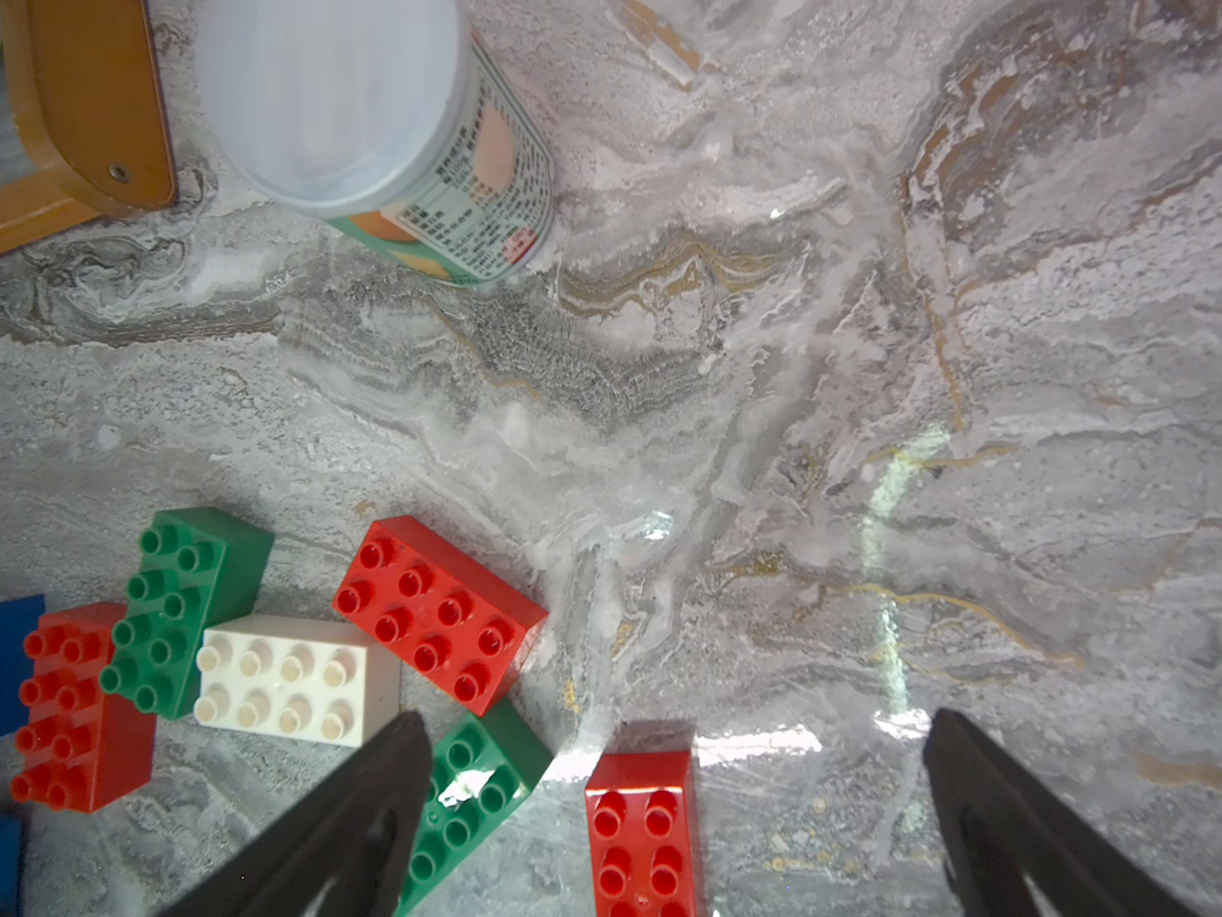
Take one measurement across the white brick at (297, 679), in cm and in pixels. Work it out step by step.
Real size ≈ 6.7 cm
Edges: (200, 672), (397, 688)
Apparent size = sqrt((397 - 200)^2 + (688 - 672)^2) = 198 px
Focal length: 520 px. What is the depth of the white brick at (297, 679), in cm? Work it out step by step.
Distance = focal length * real size / apparent size = 520 * 6.7 / 198 = 17.6 cm
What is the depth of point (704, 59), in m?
0.180
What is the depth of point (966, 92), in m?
0.167
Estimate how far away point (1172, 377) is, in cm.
15.7
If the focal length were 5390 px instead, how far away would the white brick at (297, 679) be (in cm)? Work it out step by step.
Distance = focal length * real size / apparent size = 5390 * 6.7 / 198 = 182.4 cm
